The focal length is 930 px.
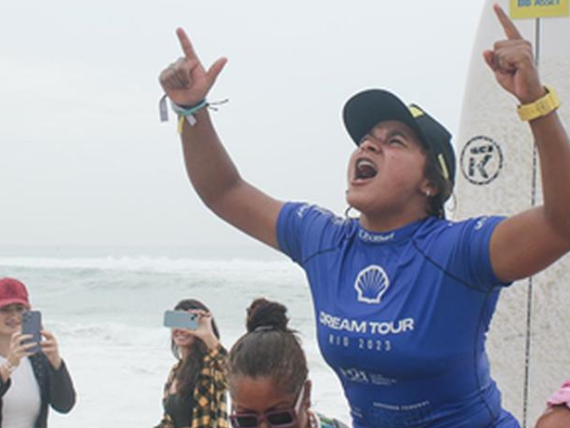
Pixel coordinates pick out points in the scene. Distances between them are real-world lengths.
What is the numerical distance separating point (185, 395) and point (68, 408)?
62 centimetres

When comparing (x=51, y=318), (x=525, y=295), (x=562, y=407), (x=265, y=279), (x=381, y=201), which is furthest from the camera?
(x=265, y=279)

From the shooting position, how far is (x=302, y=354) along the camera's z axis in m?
2.36

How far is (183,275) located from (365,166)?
27313 mm

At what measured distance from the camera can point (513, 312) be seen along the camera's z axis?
14.2ft

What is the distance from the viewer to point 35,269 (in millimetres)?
33519

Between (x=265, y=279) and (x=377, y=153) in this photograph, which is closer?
(x=377, y=153)

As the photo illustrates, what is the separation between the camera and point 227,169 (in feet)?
8.64

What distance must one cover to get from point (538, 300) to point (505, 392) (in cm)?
46

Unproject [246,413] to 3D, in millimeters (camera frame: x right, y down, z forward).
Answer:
(-92, 486, 2275)

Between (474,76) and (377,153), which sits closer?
(377,153)

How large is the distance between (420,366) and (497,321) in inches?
94.3

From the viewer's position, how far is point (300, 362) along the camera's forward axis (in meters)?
2.35

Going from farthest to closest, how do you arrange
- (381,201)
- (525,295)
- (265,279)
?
(265,279) > (525,295) > (381,201)

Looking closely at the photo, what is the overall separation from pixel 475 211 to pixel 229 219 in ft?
6.77

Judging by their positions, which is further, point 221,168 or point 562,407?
point 221,168

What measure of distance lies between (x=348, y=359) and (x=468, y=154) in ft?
8.15

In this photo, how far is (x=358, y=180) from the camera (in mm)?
2306

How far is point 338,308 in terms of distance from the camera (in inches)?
88.0

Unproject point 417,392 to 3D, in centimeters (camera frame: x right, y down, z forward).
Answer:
(30, 41, 212)

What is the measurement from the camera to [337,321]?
7.25ft

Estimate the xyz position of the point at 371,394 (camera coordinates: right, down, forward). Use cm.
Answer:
(20, 42, 218)

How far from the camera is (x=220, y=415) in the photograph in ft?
15.7
